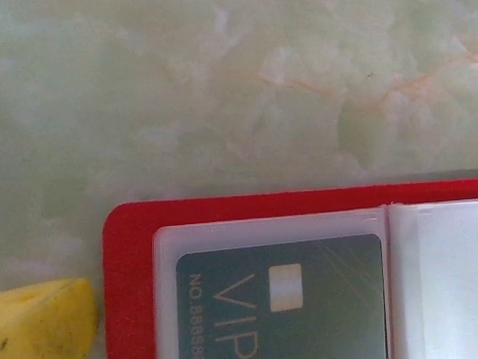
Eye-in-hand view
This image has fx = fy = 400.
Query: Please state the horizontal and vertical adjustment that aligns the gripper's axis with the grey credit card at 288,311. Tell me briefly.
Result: About 0.001 metres left and 0.013 metres down.
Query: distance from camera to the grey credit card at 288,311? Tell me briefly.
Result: Its depth is about 0.101 metres.
